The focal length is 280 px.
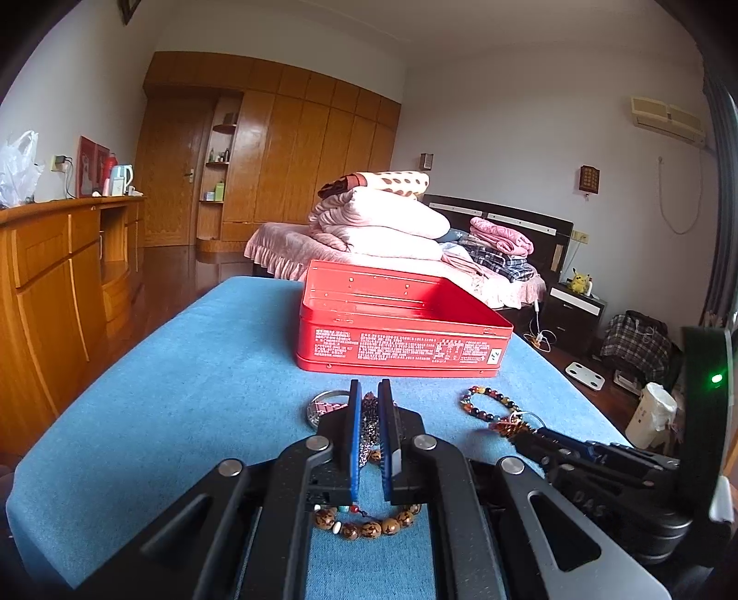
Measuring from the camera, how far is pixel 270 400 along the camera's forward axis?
0.734 feet

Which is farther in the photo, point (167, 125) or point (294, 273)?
point (167, 125)

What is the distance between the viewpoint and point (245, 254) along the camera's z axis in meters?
2.33

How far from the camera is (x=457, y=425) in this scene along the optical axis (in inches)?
9.08

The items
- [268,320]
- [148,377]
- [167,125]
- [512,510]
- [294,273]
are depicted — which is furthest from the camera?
[167,125]

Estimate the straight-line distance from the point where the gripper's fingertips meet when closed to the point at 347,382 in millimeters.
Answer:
145

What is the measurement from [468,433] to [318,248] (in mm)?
1249

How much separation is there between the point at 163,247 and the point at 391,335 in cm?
391.5

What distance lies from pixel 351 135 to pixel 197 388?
3.98 m

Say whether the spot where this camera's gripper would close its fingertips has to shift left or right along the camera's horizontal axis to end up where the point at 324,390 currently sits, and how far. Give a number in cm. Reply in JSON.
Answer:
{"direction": "left", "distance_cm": 4.1}

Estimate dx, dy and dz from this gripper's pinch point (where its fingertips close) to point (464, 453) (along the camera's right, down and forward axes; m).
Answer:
(0.076, 0.076, 0.067)

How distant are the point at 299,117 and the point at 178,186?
1773 mm

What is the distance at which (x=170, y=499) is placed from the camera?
0.11 meters

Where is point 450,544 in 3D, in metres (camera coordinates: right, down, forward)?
(0.016, 0.044, 0.039)

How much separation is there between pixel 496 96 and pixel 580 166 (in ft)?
4.40

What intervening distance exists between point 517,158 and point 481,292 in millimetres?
1879

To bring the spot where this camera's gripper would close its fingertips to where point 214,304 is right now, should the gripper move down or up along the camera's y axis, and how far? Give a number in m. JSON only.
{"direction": "up", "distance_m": 0.050}

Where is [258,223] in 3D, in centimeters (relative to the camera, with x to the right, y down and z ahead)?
(-133.6, -111.1, 314.2)

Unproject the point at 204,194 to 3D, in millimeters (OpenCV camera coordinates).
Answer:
(-2000, -1457, 2797)

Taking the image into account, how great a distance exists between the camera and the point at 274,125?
2.72 meters

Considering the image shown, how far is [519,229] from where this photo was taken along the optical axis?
237.0cm

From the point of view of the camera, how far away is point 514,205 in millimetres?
2415

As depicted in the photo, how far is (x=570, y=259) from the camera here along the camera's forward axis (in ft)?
6.62

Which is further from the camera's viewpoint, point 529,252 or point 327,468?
point 529,252

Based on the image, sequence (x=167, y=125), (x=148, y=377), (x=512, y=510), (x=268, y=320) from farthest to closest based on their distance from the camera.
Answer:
(x=167, y=125), (x=268, y=320), (x=148, y=377), (x=512, y=510)

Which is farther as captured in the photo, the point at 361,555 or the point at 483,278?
the point at 483,278

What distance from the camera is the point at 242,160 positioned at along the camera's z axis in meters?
2.71
